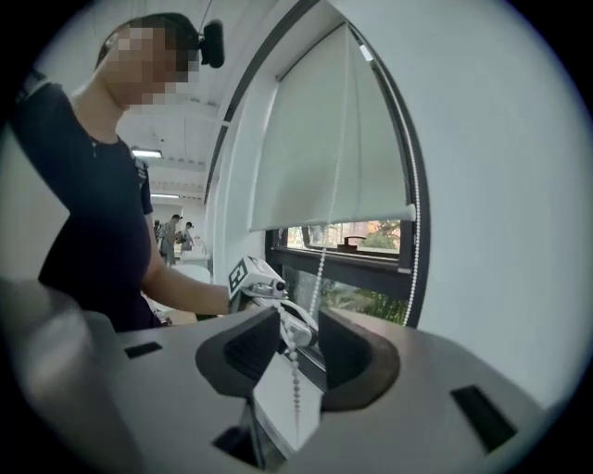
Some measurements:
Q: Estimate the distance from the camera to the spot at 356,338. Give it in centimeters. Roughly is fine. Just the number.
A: 6
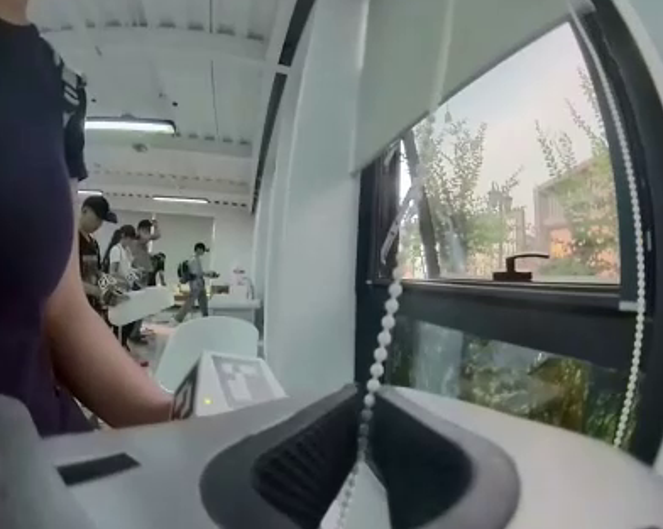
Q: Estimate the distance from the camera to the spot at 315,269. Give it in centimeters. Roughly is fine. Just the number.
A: 80
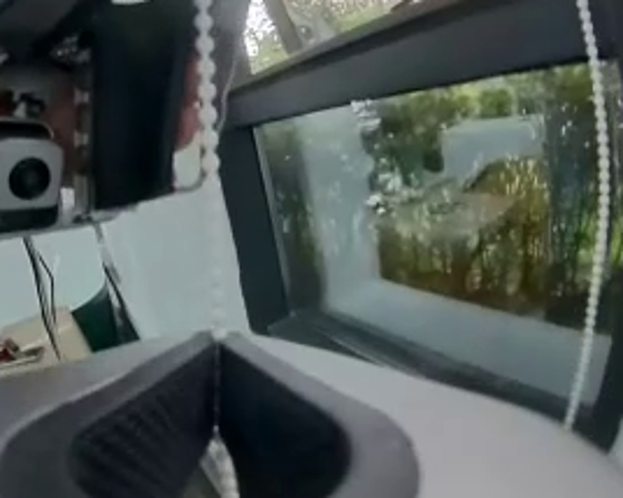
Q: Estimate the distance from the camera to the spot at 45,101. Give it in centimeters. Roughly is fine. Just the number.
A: 11
